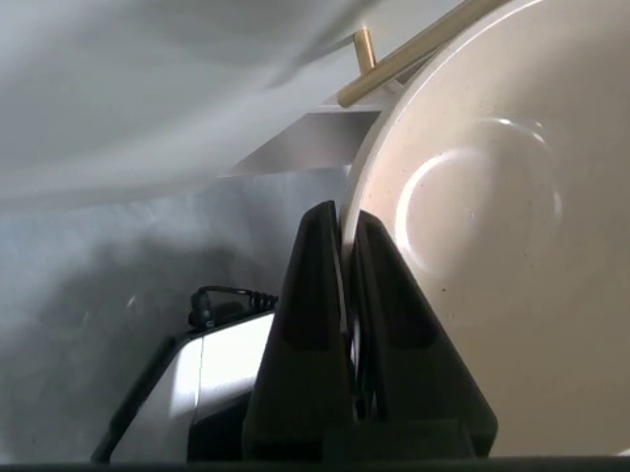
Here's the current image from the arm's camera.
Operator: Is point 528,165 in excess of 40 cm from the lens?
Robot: no
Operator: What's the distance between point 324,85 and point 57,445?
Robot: It comes to 66.6 cm.
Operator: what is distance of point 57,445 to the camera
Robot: Roughly 62.8 cm.
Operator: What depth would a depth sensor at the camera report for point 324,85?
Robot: The camera is 30.8 cm from point 324,85.
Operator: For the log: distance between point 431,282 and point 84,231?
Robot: That's roughly 61.9 cm.
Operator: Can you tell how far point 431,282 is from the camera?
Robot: I'd estimate 16.6 cm.
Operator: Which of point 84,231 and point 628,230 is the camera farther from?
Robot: Point 84,231 is farther.
